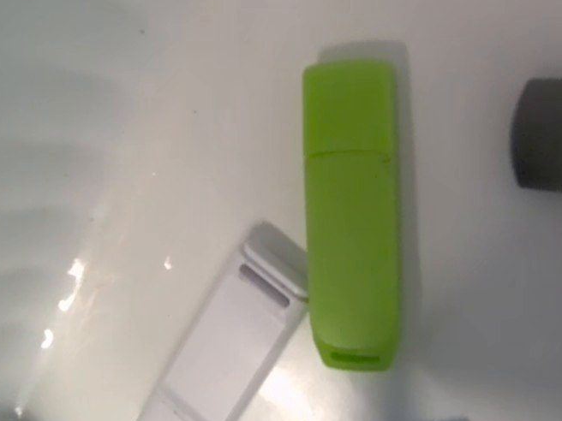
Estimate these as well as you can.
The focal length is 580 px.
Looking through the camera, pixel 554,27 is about 0.102 m away.
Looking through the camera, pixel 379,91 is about 0.105 m away.
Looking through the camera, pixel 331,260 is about 0.110 m away.
